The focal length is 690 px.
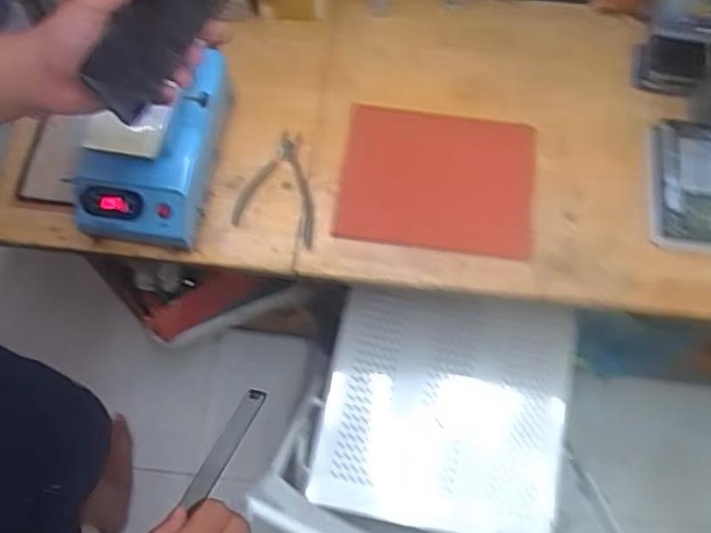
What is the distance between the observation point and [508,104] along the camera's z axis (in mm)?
945

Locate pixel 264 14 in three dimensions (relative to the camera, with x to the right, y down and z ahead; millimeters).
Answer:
(-128, -355, 972)

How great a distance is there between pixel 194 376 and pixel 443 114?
869mm

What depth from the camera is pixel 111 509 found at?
3.881ft

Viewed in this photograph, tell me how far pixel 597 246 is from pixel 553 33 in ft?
1.135

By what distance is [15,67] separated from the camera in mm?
499

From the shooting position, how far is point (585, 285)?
844 mm

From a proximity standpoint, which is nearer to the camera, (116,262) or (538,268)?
(538,268)

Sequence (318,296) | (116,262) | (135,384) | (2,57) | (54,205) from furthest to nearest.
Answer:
(135,384) > (318,296) > (116,262) > (54,205) > (2,57)

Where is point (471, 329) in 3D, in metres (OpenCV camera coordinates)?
(0.241, 0.131, 1.424)

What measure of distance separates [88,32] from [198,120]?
309 millimetres

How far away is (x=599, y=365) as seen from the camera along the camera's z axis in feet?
3.718

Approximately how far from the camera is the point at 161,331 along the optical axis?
3.648ft

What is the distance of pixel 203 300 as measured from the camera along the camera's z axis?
1.143m

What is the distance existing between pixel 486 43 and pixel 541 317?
0.625 metres

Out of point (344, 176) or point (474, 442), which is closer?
point (344, 176)

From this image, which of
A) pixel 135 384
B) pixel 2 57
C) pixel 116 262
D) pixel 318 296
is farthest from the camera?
pixel 135 384

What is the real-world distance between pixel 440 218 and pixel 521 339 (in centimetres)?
61.7

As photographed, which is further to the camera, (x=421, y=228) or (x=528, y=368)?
(x=528, y=368)

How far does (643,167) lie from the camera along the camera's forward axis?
89.0 cm

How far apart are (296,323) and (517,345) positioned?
0.458 m

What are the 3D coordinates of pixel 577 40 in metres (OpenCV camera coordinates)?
(0.325, -0.329, 0.995)

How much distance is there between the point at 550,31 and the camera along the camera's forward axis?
39.44 inches
